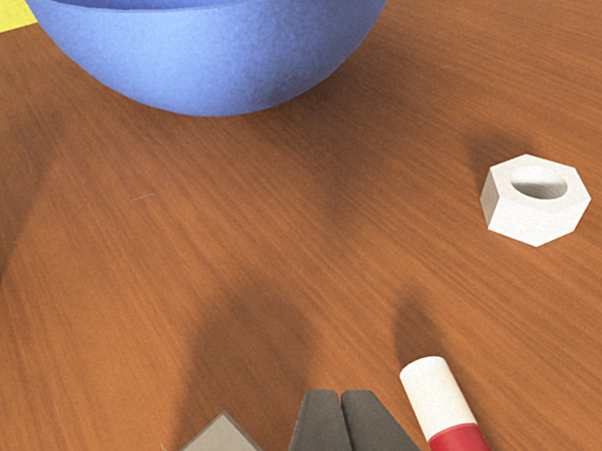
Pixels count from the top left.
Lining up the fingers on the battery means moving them 0.032 metres to the right and 0.015 metres down.
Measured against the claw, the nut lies right.
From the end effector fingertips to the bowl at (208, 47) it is 0.146 metres.
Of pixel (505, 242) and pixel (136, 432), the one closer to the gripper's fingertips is pixel (136, 432).
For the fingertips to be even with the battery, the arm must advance 0.015 metres.
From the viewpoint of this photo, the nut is 0.172 metres away.
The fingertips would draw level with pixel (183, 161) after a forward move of 0.140 metres.
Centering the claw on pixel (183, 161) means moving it 0.068 metres to the left and 0.059 metres up.
